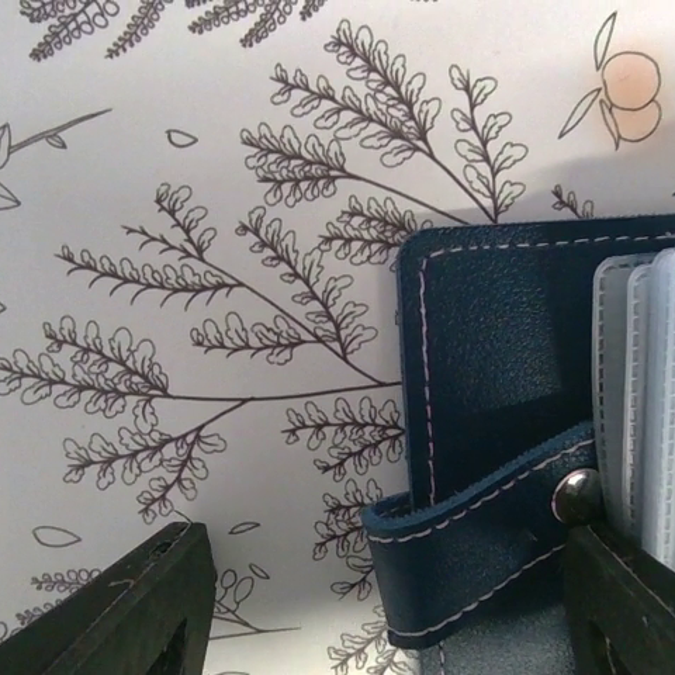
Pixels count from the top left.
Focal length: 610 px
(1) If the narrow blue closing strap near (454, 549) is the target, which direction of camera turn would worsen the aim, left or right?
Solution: left
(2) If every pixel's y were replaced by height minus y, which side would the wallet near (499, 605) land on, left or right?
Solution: right
